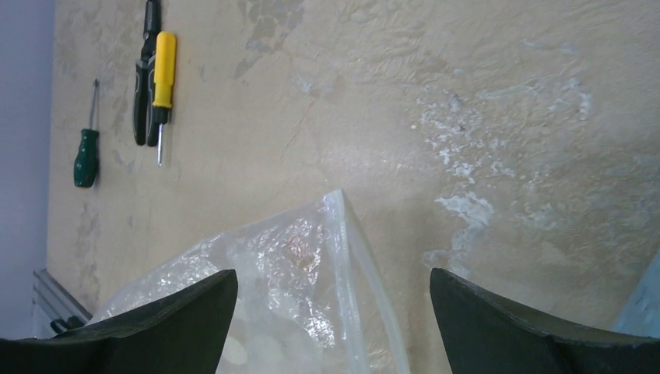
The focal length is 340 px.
Q: Depth estimate for pixel column 285, row 352, please.
A: approx. 28.2 cm
Q: Which is nearest the camera out of pixel column 64, row 215 and pixel column 340, row 61?
A: pixel column 340, row 61
Q: Next: pixel column 52, row 312 or pixel column 596, row 196, which is closer to the camera?
A: pixel column 596, row 196
Q: What's the distance from my viewpoint to pixel column 371, row 212?
A: approx. 23.6 cm
Q: Find the depth of pixel column 433, row 82.
A: approx. 20.9 cm
